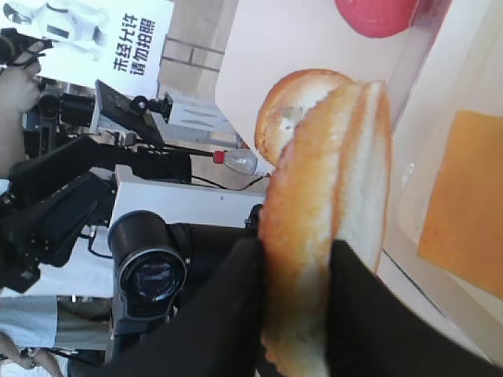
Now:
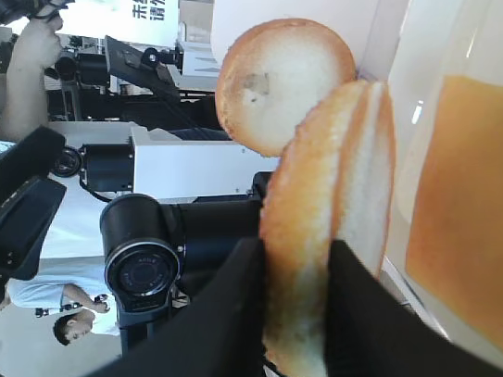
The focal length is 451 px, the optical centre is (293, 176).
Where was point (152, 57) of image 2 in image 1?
[141, 104]
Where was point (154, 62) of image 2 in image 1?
[142, 109]
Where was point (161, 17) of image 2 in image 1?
[141, 72]
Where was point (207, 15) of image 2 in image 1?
[184, 76]
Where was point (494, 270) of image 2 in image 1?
[492, 241]
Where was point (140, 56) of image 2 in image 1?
[129, 102]
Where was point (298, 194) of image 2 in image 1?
moved
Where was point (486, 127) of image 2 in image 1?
[489, 142]
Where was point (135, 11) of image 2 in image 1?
[116, 64]
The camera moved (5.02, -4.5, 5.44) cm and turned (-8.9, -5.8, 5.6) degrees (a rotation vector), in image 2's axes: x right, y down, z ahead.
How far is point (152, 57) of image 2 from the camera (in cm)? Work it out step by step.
In image 1: (141, 104)
Lens distortion: small
Without the rotation = (141, 104) rotated by (8.9, 5.8, -5.6) degrees = (176, 46)
Parallax in x = 176 - 152 = 24 px
Pixels from centre = 176 - 293 = -117 px
Depth = (focal length * move right - pixels from centre * move ahead) / parallax = (451 * 5.02 - (-117) * 5.44) / 24 = (2264.02 - (-636.48)) / 24 = 2900.5 / 24 = 120.9 cm
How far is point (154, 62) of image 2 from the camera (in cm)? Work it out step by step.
In image 1: (142, 109)
Lens distortion: small
Without the rotation = (142, 109) rotated by (8.9, 5.8, -5.6) degrees = (178, 51)
Parallax in x = 178 - 154 = 24 px
Pixels from centre = 178 - 293 = -115 px
Depth = (focal length * move right - pixels from centre * move ahead) / parallax = (451 * 5.02 - (-115) * 5.44) / 24 = (2264.02 - (-625.6)) / 24 = 2889.62 / 24 = 120.4 cm
